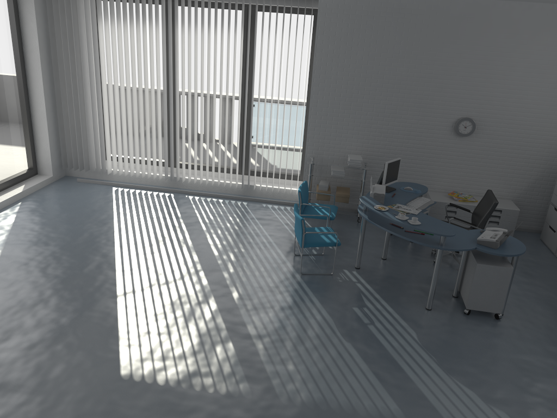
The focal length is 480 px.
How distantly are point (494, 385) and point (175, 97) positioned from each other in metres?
5.81

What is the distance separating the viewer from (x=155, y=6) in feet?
23.3

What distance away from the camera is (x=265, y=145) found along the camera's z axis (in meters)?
8.14

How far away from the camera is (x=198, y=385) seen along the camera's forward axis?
3.86 m

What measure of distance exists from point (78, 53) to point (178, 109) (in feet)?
5.79

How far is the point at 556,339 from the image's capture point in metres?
4.77

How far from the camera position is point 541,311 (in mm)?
5257

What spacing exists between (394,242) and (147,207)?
3674 mm

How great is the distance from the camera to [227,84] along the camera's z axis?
24.2ft

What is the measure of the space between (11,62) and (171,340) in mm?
5372

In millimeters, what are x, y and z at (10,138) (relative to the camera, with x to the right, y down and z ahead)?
(-4115, -1080, 7395)

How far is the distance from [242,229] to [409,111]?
9.75ft

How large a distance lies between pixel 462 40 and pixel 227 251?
430cm

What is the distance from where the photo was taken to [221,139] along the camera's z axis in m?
8.21

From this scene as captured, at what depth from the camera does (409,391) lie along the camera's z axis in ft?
13.0

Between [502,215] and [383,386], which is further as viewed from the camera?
[502,215]

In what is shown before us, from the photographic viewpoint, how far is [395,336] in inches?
183

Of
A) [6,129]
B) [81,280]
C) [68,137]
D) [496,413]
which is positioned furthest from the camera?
[68,137]

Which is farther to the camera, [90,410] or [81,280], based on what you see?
[81,280]

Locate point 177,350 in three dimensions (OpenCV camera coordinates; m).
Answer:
(-0.89, 1.24, 4.23)

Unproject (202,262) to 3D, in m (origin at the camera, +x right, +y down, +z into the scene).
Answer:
(-0.92, 0.64, 5.80)

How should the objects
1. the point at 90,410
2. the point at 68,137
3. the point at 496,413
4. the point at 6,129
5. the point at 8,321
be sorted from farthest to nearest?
the point at 68,137 → the point at 6,129 → the point at 8,321 → the point at 496,413 → the point at 90,410
